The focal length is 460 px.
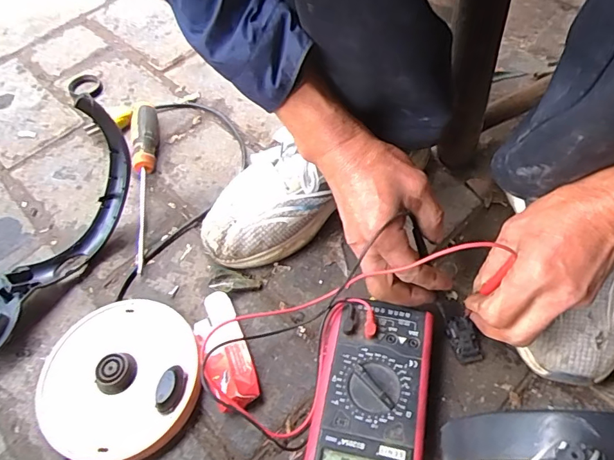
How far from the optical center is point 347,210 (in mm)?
375

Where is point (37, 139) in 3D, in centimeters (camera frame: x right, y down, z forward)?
(-37.5, -12.6, 64.1)

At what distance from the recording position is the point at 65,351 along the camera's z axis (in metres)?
0.440

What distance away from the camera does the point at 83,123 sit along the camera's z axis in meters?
0.646

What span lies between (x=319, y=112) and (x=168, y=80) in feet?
1.354

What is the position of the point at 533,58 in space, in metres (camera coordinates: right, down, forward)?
(0.322, -0.244, 0.661)

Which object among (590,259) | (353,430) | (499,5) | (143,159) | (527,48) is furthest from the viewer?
(527,48)

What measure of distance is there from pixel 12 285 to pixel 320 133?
1.126ft

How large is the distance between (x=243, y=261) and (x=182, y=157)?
0.198 m

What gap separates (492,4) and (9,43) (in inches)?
30.77

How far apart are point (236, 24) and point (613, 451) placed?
13.40 inches

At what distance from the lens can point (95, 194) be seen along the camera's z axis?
0.570 meters

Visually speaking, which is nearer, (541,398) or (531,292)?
(531,292)

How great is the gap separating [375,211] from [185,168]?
12.20 inches

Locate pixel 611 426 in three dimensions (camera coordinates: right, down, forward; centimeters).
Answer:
(15.8, 10.2, 24.2)

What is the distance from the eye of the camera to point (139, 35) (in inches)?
29.86

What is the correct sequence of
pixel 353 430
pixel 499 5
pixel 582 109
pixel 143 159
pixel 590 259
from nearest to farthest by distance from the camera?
pixel 582 109, pixel 590 259, pixel 353 430, pixel 499 5, pixel 143 159

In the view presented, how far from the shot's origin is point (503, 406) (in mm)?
399

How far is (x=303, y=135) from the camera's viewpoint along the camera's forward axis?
14.89 inches

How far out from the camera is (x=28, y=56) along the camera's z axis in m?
0.760

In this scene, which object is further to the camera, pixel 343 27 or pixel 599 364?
pixel 599 364

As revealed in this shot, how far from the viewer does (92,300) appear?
0.485 m

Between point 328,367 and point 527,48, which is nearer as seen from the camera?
point 328,367
